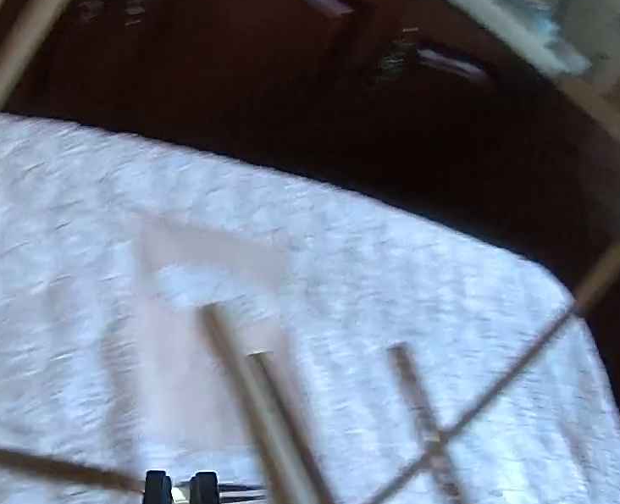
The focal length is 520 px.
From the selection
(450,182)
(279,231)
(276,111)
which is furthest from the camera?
(450,182)

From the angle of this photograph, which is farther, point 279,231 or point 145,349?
point 279,231

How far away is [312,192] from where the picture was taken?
1.187 feet

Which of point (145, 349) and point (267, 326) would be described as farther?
point (267, 326)

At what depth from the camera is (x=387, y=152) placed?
3.017 feet

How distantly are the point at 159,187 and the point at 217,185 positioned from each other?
1.47 inches

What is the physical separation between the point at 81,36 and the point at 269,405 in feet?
1.779

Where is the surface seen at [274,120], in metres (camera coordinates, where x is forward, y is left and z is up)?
(0.790, 0.048, 0.202)

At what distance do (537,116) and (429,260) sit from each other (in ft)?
2.326

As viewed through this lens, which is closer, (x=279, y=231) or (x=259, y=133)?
(x=279, y=231)

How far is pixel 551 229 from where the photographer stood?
3.014 feet

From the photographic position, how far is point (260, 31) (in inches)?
26.76

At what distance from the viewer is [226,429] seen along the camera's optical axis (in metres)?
0.242

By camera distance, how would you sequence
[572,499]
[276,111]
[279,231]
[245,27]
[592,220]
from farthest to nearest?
1. [592,220]
2. [276,111]
3. [245,27]
4. [572,499]
5. [279,231]

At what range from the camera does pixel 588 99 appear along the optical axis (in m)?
0.866

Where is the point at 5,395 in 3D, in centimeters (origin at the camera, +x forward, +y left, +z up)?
(19.2, 13.1, -5.9)

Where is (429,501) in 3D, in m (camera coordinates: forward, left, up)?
(0.281, -0.078, -0.142)

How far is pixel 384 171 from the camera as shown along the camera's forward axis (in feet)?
3.111

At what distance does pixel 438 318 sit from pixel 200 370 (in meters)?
0.211

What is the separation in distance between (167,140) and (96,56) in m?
0.173

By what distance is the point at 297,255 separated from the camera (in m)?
0.338

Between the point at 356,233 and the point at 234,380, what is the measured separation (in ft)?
0.496

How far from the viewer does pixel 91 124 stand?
67.3 cm
